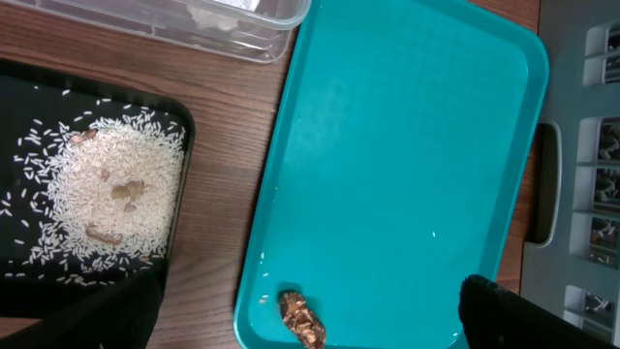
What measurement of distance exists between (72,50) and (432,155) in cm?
35.9

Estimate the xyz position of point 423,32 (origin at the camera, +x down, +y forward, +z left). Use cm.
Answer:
(-15.5, 33.8, -12.2)

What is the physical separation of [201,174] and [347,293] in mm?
199

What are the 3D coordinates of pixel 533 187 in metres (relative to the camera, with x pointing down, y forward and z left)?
(0.016, 0.405, -0.289)

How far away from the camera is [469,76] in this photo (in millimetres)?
360

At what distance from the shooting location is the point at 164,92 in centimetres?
28.0

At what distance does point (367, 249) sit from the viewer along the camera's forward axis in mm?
346

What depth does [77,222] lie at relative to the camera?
0.267m

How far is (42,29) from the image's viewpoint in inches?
9.89

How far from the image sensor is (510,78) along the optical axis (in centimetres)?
37.7

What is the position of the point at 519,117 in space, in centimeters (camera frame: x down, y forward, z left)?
(-7.1, 38.4, -25.7)

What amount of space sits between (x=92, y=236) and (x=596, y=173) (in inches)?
20.03

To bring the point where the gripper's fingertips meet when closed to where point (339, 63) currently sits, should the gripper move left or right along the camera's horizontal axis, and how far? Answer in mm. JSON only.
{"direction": "right", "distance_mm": 30}

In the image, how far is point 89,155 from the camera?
264mm

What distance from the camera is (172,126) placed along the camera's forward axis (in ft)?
0.920

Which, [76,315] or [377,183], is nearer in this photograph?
[76,315]

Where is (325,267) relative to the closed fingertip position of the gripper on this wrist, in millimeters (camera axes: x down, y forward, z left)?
(64, 240, -16)

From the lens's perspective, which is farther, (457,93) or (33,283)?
(457,93)

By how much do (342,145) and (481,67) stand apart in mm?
196

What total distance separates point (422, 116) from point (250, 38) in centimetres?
19.9

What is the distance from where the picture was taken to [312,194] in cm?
32.3

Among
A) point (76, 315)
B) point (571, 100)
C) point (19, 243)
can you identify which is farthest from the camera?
point (571, 100)

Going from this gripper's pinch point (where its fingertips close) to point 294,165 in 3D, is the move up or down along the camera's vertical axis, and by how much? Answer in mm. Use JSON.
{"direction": "up", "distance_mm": 44}

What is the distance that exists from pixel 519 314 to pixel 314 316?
27.5 cm

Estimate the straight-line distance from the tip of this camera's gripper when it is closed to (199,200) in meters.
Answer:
0.227

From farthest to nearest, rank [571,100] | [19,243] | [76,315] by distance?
[571,100] > [19,243] > [76,315]

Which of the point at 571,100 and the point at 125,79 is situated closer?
the point at 125,79
